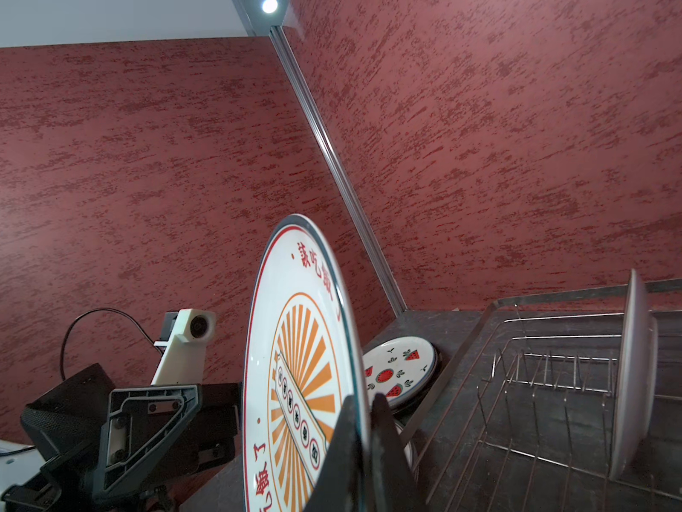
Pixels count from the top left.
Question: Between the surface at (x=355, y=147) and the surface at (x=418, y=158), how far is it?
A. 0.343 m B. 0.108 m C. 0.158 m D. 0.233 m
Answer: D

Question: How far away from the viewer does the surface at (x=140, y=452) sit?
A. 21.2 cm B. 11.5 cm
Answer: A

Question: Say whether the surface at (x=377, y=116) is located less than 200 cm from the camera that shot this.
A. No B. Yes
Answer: B

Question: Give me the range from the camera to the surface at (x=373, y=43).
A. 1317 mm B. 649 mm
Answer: B

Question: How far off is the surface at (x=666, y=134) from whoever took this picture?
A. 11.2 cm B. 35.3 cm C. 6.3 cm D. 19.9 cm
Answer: B

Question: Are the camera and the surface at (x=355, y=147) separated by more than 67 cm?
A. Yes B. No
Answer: A

